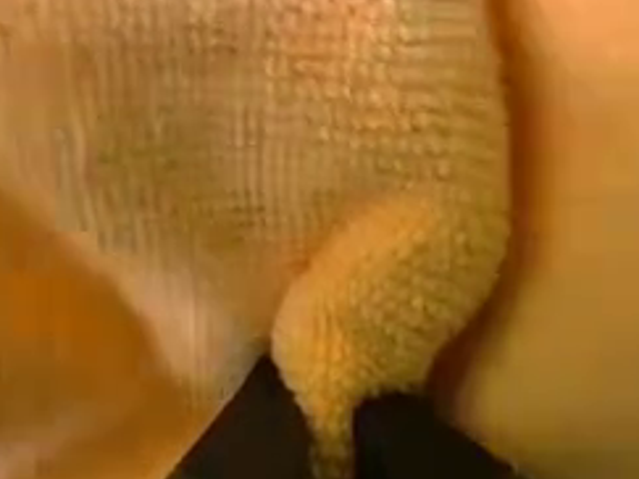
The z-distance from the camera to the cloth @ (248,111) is 106 mm.
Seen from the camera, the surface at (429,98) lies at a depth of 104 mm.
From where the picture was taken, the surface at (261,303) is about 106 mm away.
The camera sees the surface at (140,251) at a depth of 109 mm.
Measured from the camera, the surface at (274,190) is 107 mm away.
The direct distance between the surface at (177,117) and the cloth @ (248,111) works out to 9 mm.
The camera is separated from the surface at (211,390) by 108 mm.
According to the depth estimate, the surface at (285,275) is 106 mm from the camera.
